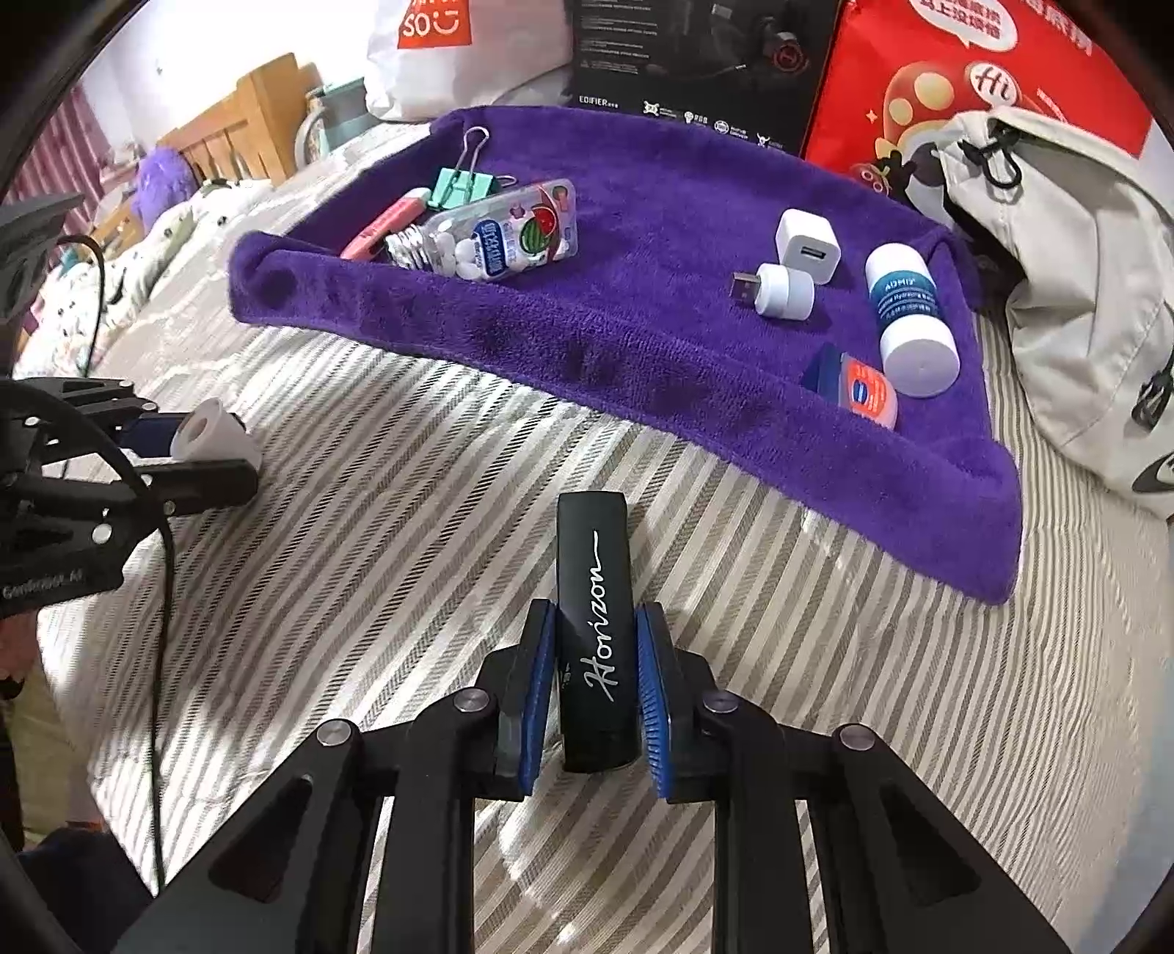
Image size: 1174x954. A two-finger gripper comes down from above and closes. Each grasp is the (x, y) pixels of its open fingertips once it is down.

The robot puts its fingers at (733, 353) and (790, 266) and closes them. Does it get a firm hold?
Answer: No

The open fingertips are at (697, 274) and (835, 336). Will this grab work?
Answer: Yes

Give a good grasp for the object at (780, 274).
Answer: [[725, 269], [817, 343]]

